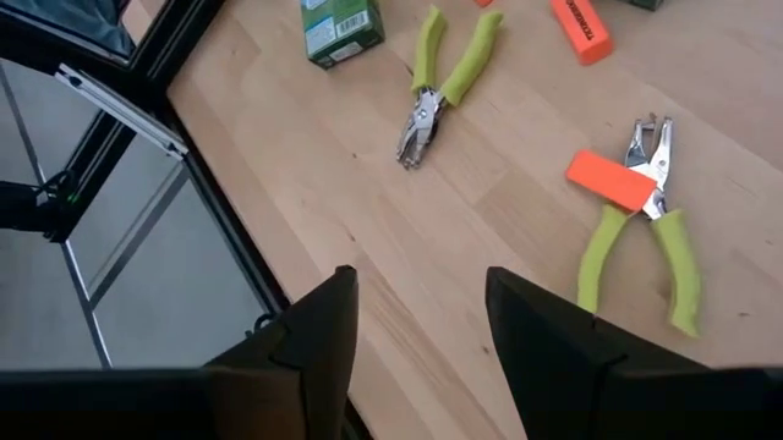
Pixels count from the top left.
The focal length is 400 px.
To grasp the orange eraser at (624, 185), the jaws have to slide right.
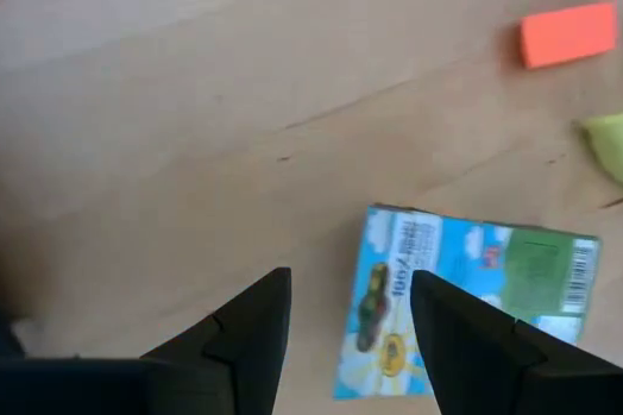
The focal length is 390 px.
To grasp the orange eraser, the jaws have to slide right.
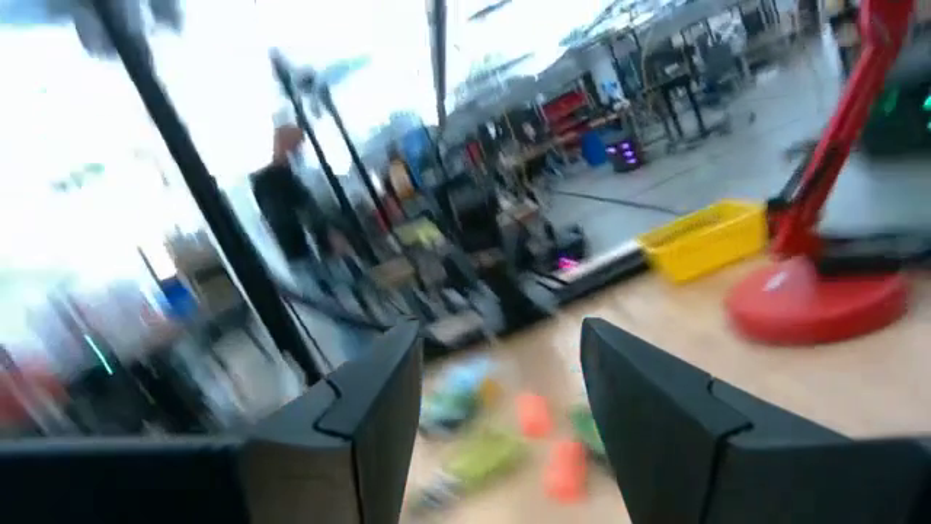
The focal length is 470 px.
To grasp the orange eraser at (534, 419), the jaws have to slide right.
